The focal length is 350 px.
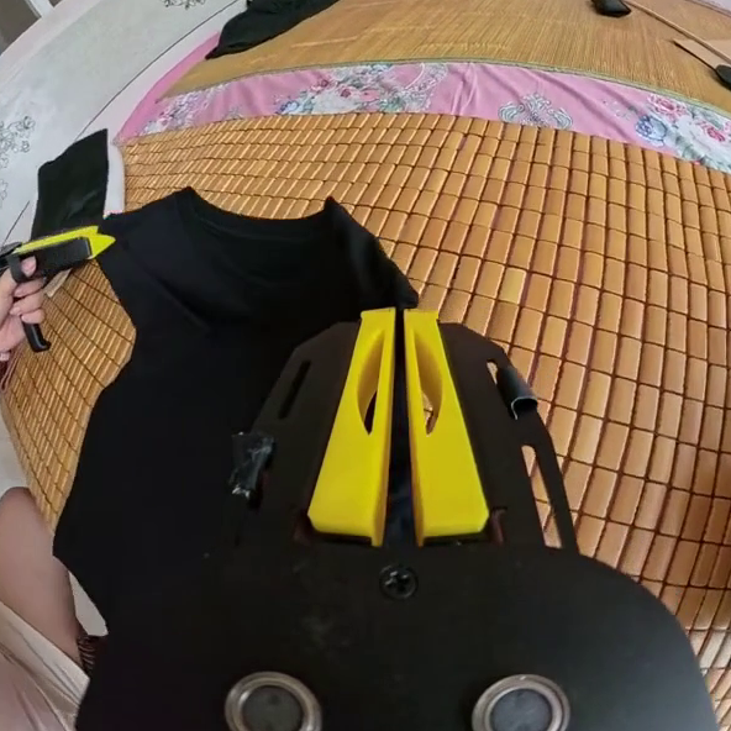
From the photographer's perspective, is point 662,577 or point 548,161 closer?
point 662,577

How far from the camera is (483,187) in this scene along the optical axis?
1.058 ft

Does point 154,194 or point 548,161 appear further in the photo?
point 154,194

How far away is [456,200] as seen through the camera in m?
0.33

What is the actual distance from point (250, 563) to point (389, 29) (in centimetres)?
88.8

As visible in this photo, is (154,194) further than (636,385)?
Yes

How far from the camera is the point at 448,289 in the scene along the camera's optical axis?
0.30 meters

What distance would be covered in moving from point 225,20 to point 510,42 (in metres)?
1.15

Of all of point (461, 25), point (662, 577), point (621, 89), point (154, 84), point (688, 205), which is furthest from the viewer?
point (154, 84)

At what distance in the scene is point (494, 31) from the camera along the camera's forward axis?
42.2 centimetres

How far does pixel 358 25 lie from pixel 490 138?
0.61 m

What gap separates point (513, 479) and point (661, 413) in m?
0.25

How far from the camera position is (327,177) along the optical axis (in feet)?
1.31

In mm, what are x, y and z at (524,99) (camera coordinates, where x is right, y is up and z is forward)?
(209, 353, 344)

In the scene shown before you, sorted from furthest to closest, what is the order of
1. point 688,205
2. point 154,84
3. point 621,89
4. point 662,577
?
point 154,84, point 621,89, point 688,205, point 662,577

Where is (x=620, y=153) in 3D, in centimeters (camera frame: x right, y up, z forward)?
(29.1, 23.5, 27.8)

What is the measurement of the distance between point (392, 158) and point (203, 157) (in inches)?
15.16

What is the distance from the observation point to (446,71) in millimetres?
411

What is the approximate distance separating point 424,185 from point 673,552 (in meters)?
0.42

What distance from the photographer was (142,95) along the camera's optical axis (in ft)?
2.57

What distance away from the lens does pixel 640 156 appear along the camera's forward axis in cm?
26.9

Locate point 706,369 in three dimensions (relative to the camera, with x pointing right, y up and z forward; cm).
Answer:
(28.2, -1.6, 20.1)

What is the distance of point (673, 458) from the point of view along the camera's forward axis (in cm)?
19.7
